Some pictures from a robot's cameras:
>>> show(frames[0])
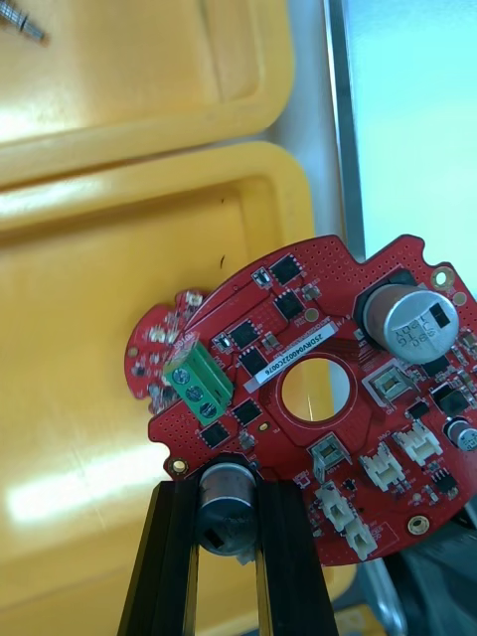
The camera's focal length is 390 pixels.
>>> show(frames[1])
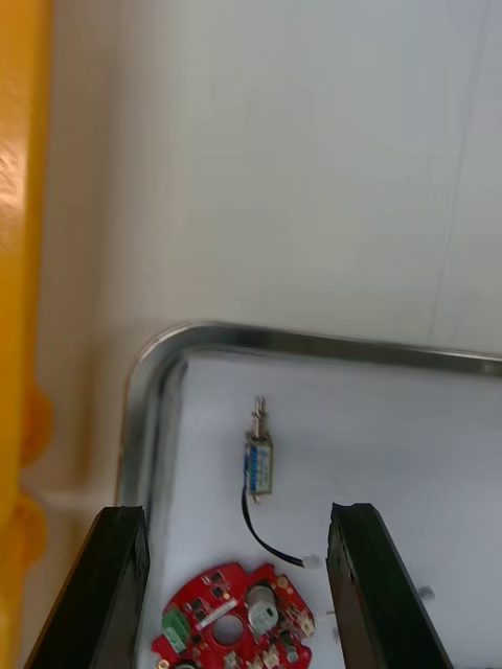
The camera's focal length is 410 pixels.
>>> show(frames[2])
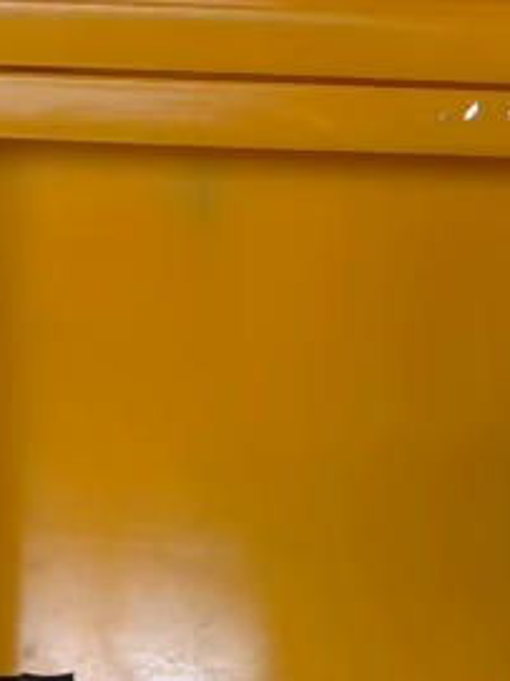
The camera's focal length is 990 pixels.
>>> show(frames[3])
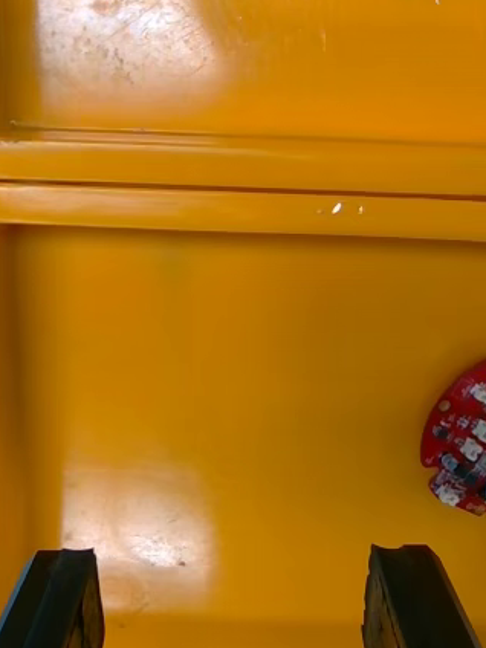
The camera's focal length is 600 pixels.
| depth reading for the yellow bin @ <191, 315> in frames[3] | 12 inches |
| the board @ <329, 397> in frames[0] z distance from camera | 9 inches |
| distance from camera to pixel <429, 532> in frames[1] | 10 inches |
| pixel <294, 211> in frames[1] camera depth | 9 inches |
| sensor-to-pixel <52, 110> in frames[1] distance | 8 inches |
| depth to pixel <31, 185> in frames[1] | 6 inches |
